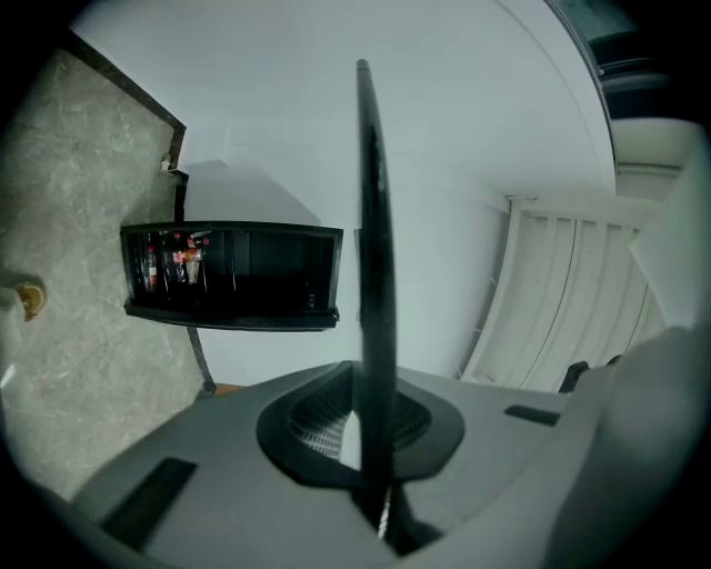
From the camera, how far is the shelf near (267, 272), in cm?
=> approx. 86cm
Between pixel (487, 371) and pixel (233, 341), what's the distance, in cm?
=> approx. 245cm
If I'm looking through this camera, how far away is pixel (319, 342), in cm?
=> approx. 116cm
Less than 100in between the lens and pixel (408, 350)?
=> yes
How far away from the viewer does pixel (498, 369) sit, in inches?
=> approx. 53in
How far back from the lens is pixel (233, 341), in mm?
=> approx. 997mm
